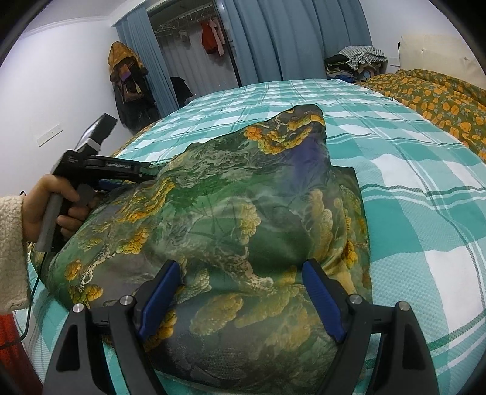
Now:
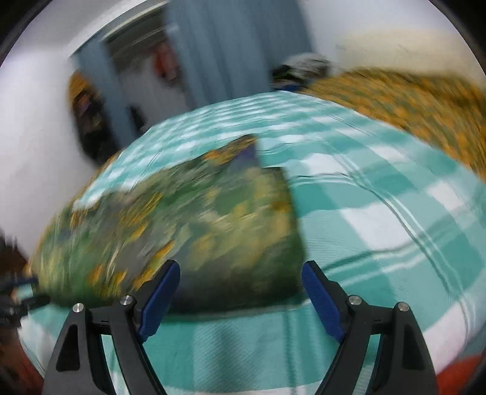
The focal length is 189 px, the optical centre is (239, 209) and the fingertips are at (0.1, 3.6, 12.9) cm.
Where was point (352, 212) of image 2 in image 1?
[436, 256]
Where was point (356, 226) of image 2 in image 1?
[438, 281]
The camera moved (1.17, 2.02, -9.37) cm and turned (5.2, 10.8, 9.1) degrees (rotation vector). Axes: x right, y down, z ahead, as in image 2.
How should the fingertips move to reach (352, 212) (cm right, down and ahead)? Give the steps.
Match in image 1: (436, 256)
Lens distortion: too large to triangulate
Estimated depth ≈ 21.1 cm
Right of the camera ≈ 14.5 cm
Down from the camera ≈ 0.4 cm
Offset = (right, down, depth) - fingertips = (14.5, 0.4, 21.1) - (0.1, 3.6, 12.9) = (14.4, -3.2, 8.2) cm
Between the fingers? no
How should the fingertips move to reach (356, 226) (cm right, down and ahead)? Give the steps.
Match in image 1: (438, 281)
Lens distortion: too large to triangulate
Estimated depth ≈ 19.0 cm
Right of the camera ≈ 13.7 cm
Down from the camera ≈ 2.0 cm
Offset = (right, down, depth) - fingertips = (13.7, 2.0, 19.0) - (0.1, 3.6, 12.9) = (13.6, -1.6, 6.1) cm
Between the fingers? no
